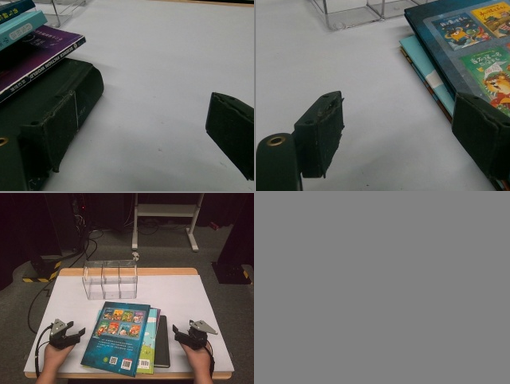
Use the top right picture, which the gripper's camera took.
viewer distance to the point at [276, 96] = 15.7 cm
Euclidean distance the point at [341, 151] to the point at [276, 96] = 7.6 cm
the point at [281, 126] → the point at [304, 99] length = 3.5 cm
